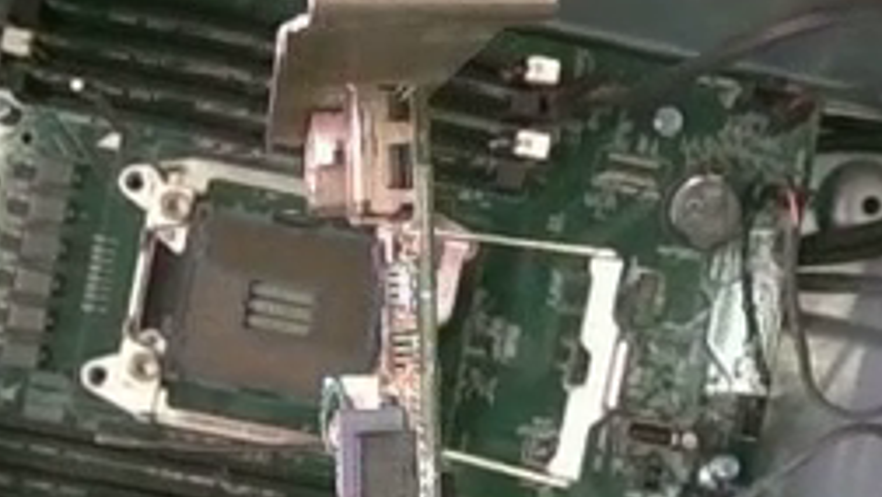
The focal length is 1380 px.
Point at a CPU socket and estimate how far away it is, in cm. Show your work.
Position in the image: (253, 306)
Endpoints: (215, 435), (266, 174)
Size in the image = √((266 - 215)² + (435 - 174)²) = 266 px
Real size ≈ 7.5 cm
Distance from the camera = focal length · real size / size in the image = 1380 · 7.5 / 266 = 38.9 cm
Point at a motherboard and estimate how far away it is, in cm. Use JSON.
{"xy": [36, 442], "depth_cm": 38.8}
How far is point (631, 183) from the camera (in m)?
0.393
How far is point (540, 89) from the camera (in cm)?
37.8
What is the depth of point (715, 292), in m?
0.393
